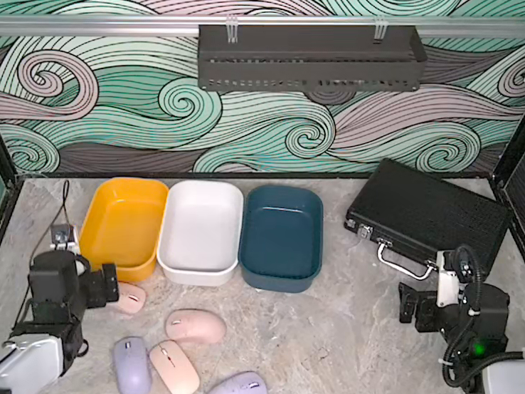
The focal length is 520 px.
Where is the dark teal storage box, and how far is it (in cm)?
(282, 227), 112.9 cm
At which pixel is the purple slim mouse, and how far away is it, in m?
(131, 355), 0.904 m
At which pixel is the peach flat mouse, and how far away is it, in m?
(171, 363), 0.906 m
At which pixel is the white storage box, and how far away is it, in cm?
(199, 245), 110.7 cm
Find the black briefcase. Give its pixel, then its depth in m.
(415, 216), 1.075 m
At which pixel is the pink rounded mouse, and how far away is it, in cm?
(200, 328), 96.0 cm
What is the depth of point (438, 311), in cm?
84.7
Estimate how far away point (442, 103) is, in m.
1.126
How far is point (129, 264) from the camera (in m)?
1.007
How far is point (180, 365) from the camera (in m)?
0.915
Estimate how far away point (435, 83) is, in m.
1.088
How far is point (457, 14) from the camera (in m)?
0.977
